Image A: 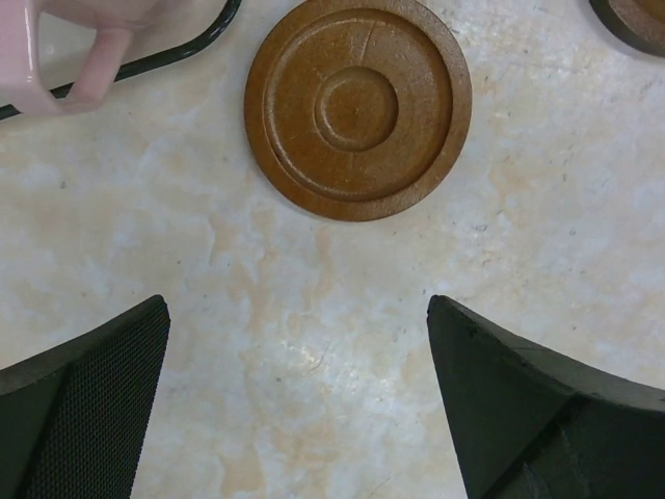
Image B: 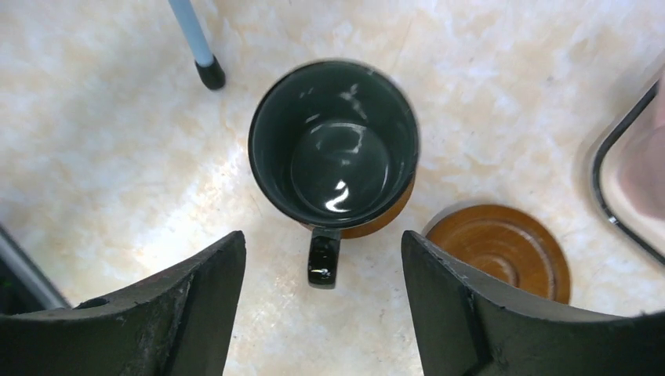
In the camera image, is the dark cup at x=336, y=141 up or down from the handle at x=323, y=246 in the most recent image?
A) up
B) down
A)
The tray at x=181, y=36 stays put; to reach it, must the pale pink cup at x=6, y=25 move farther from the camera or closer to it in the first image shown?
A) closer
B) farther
B)
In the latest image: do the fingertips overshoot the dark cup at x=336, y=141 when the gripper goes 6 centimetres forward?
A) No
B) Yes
A)
